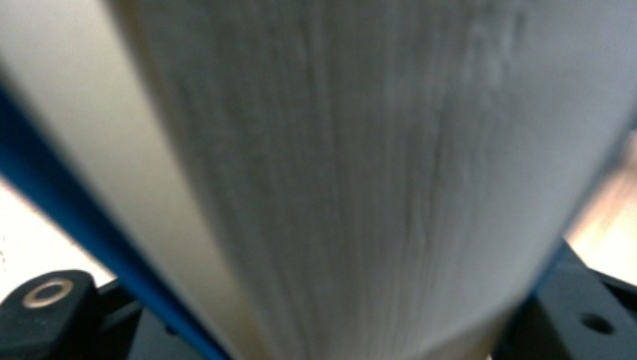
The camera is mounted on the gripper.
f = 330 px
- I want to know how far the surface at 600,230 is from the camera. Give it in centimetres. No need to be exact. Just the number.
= 26
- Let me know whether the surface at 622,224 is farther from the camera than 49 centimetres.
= no
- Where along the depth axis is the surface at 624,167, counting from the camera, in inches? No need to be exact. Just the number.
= 13
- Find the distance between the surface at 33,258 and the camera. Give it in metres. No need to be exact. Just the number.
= 0.23
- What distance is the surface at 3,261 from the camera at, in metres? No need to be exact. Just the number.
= 0.23
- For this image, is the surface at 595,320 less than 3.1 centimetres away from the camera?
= no
